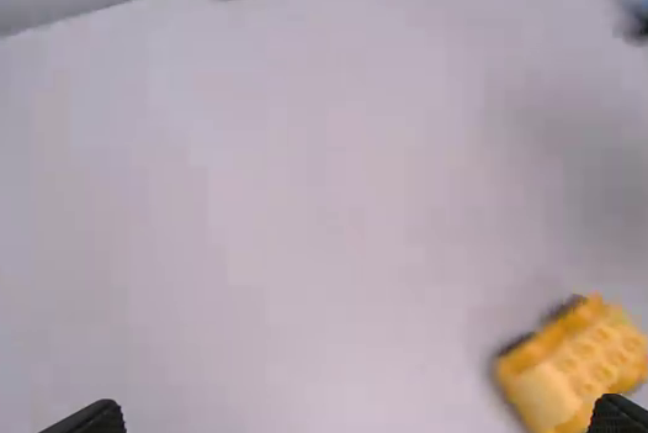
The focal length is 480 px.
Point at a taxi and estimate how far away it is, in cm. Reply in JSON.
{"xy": [577, 367], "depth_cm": 27.3}
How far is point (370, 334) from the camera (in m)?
0.294
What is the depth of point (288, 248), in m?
0.305
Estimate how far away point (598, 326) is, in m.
0.295
